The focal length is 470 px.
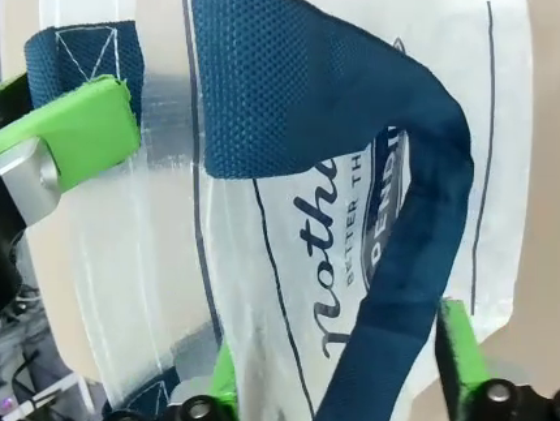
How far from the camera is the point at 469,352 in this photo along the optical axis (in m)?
0.11

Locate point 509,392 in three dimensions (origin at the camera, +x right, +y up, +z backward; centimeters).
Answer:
(5.1, -4.0, -9.2)

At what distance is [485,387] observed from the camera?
0.10 m

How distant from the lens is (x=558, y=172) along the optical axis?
289 millimetres

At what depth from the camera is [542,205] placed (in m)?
0.30

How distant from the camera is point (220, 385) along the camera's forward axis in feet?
0.36

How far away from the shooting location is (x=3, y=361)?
62.68 inches

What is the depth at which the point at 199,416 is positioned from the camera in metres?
0.10

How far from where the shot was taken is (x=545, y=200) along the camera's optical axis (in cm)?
29.7

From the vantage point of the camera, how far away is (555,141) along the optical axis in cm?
28.8
